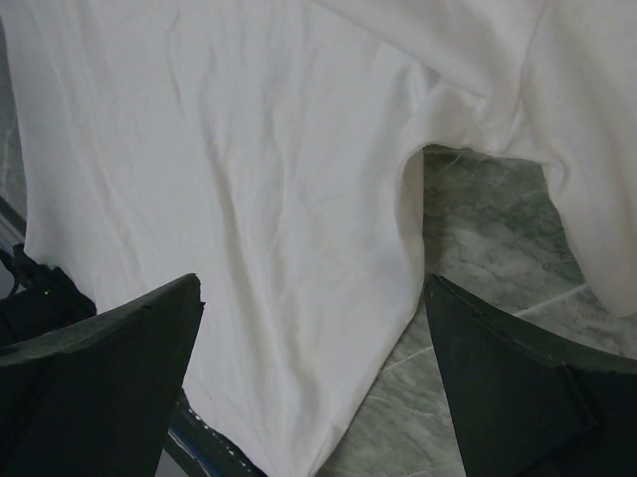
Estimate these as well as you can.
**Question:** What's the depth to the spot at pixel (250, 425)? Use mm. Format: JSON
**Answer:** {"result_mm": 344}

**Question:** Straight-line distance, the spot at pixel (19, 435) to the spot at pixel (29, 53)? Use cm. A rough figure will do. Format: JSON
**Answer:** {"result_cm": 43}

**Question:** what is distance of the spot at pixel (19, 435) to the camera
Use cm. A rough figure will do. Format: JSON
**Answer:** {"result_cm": 6}

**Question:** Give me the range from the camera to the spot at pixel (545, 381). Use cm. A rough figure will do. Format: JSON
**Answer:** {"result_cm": 7}

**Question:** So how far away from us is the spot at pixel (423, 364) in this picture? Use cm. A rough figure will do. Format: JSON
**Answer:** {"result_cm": 23}

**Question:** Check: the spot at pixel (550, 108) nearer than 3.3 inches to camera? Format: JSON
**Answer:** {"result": false}

